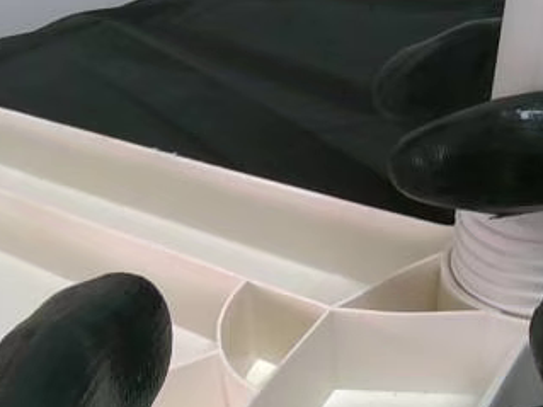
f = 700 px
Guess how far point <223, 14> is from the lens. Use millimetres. 502 millimetres
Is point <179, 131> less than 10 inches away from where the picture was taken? No
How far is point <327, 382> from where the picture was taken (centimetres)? 19.8 centimetres
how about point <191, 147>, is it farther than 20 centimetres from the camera Yes
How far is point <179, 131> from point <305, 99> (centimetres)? 7.1 centimetres
